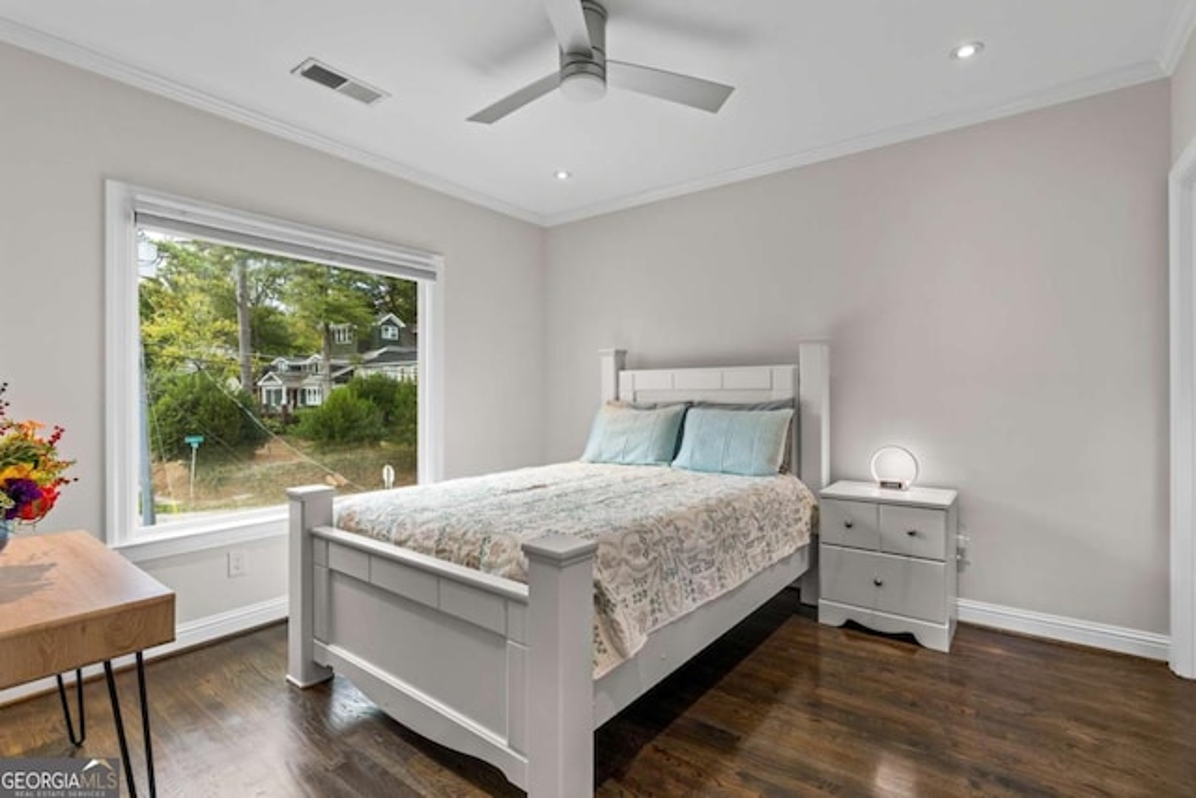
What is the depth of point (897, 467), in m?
3.18
